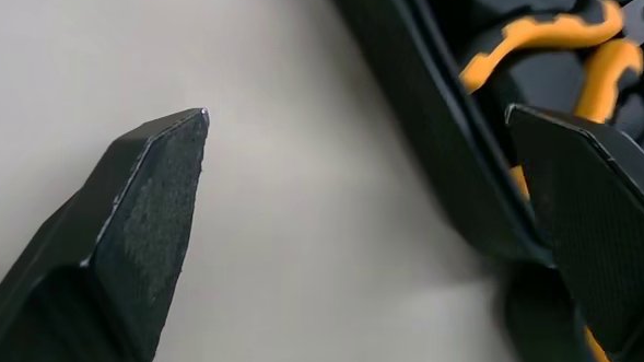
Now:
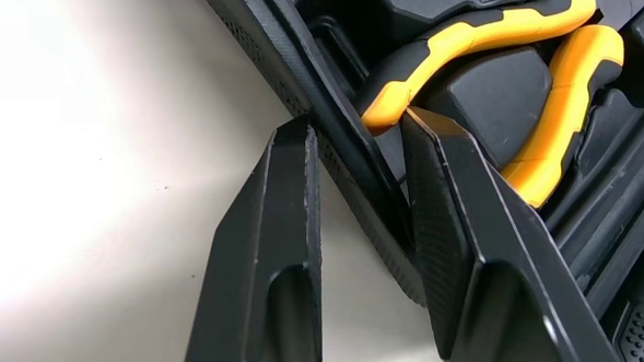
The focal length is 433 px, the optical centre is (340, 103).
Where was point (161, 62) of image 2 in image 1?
[261, 18]
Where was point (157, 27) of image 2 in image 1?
out of view
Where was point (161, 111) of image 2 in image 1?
[258, 59]
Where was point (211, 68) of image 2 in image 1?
[301, 31]
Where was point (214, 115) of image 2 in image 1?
[302, 70]
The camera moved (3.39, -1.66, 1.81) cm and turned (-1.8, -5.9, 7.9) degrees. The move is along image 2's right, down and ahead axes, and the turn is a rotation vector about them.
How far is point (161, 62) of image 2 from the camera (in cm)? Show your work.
In image 1: (261, 18)
Lens distortion: small
Without the rotation = (261, 18) rotated by (1.8, 5.9, -7.9) degrees = (294, 14)
Parallax in x = 294 - 161 = 133 px
Pixels from centre = 294 - 340 = -46 px
Depth = (focal length * move right - pixels from centre * move ahead) / parallax = (433 * 3.39 - (-46) * 1.81) / 133 = (1467.87 - (-83.26)) / 133 = 1551.13 / 133 = 11.7 cm
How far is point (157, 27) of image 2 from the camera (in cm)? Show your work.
In image 1: out of view, so can't triangulate
Depth ≈ 11.7 cm
